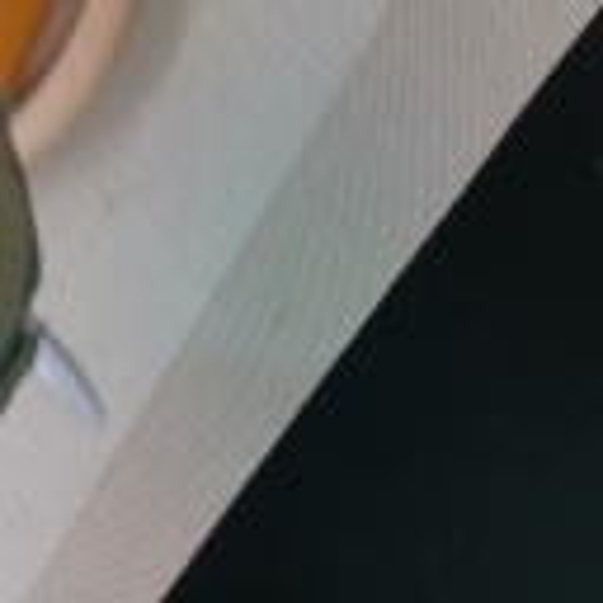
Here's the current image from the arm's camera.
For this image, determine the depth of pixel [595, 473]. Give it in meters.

0.205 m

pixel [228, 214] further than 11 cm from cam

yes

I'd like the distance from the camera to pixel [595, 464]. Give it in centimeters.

20.3 cm

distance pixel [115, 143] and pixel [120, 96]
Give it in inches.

0.4 in

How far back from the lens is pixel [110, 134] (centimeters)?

15.7 cm

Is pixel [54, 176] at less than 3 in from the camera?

no

